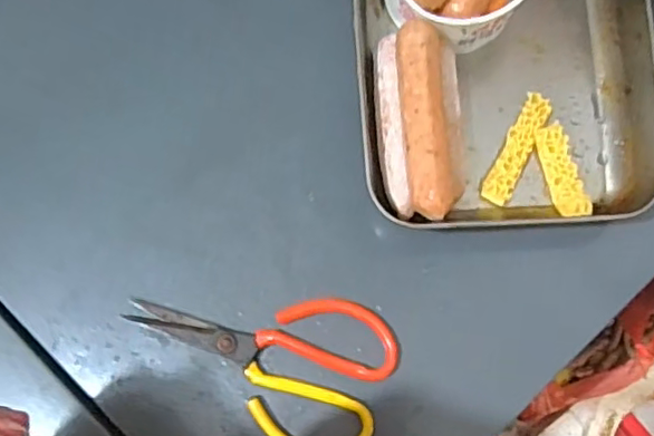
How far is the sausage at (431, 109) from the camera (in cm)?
42.1
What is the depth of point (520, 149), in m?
0.458
